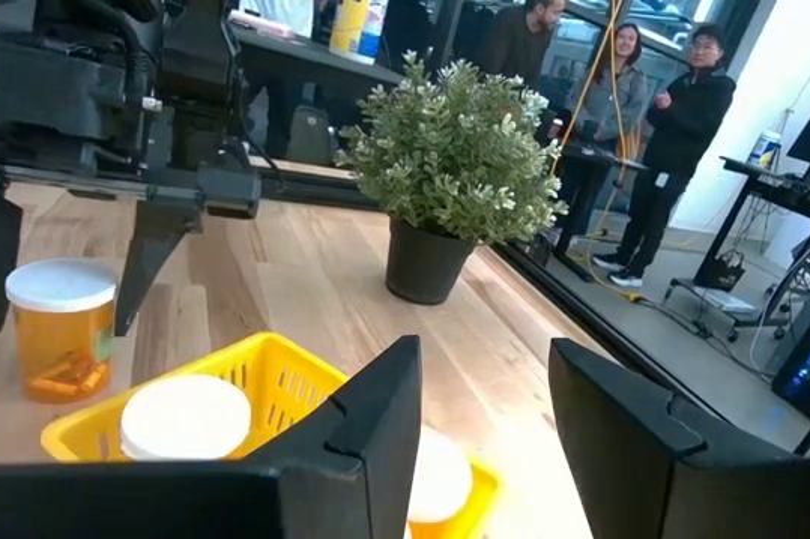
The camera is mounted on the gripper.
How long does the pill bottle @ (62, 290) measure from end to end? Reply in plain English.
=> Around 7.6 centimeters, longest side.
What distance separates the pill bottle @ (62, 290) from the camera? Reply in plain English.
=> About 23.9 centimeters from the camera.
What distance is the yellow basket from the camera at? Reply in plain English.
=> The camera is 26.2 centimeters from the yellow basket.
